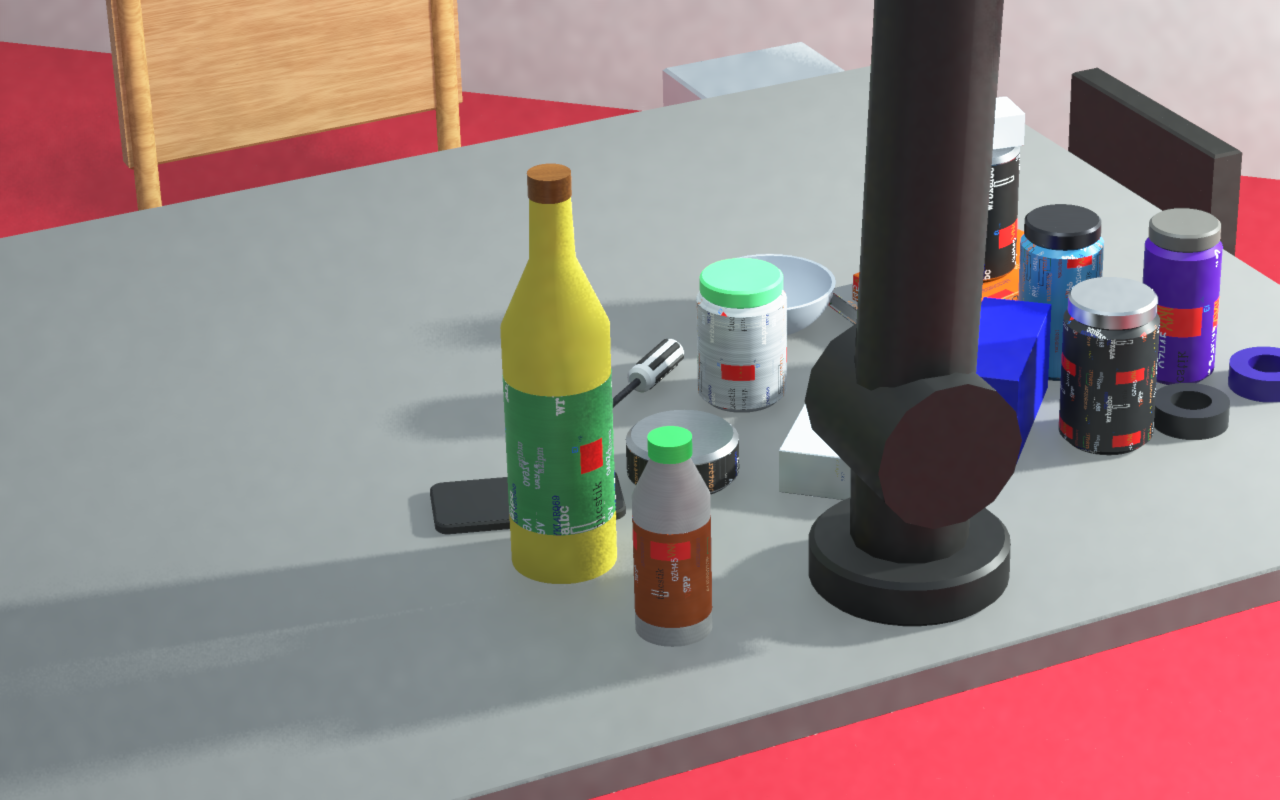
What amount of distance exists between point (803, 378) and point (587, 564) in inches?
13.88

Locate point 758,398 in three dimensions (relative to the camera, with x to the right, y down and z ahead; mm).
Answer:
(93, -1, 2385)

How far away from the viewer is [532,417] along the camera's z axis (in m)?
2.111

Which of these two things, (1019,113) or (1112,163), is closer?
(1019,113)

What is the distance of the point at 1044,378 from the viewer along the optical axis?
2396 mm

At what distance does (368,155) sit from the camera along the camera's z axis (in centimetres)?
498.2

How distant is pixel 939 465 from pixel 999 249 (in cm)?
47.1

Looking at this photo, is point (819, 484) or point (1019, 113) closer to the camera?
point (819, 484)

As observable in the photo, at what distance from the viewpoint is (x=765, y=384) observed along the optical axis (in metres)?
2.382

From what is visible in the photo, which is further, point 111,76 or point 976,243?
point 111,76

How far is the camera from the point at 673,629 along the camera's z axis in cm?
208.4

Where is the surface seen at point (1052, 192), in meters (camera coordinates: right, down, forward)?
(0.373, -0.188, 2.763)

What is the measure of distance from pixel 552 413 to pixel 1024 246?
482 millimetres

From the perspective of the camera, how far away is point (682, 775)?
11.089 feet

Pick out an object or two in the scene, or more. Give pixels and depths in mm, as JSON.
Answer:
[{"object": "screwdriver", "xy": [652, 368], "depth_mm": 2422}, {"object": "jar", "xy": [741, 335], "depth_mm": 2358}]

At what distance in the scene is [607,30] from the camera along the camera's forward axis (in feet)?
16.672

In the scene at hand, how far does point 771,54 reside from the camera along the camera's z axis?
13.831 feet

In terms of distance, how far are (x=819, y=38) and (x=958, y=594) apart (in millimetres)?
2954
